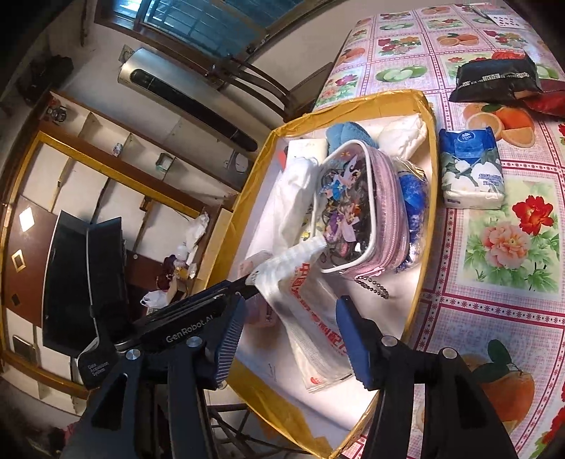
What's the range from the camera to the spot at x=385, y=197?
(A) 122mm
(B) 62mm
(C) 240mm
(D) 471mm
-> (A) 122mm
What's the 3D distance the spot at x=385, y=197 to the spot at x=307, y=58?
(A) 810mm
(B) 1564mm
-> (B) 1564mm
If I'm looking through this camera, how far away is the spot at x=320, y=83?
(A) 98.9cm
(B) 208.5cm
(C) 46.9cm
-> (A) 98.9cm
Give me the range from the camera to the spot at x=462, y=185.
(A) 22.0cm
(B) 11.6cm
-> (B) 11.6cm
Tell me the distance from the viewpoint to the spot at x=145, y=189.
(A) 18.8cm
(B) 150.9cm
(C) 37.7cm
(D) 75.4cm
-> (B) 150.9cm
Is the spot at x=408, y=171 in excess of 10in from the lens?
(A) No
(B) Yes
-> (A) No
